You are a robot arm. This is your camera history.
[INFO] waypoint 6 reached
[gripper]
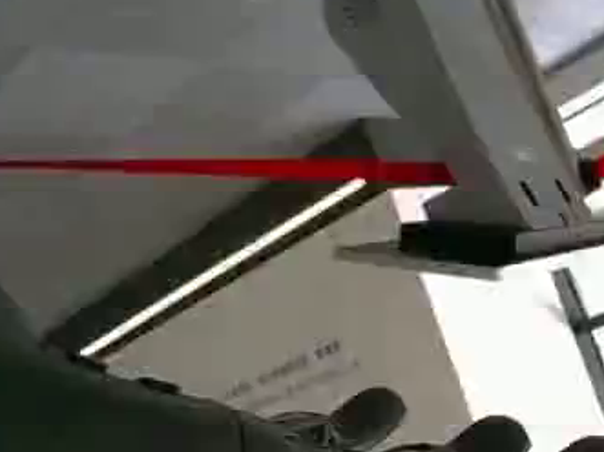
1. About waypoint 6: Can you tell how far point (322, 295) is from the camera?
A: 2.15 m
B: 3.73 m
B
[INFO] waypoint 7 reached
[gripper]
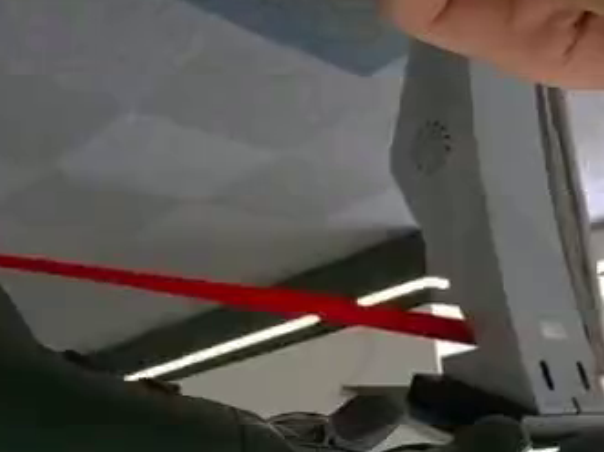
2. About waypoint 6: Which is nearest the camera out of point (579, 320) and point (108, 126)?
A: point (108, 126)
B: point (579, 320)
A
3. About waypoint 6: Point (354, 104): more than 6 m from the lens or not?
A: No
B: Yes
A
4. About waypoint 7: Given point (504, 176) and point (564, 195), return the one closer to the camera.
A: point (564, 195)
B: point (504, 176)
B
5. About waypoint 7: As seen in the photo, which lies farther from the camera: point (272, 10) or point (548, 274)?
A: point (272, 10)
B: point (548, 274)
A
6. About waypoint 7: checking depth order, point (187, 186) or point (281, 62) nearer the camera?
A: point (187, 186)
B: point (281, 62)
B
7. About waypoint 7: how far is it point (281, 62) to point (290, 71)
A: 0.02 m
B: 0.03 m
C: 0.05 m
C
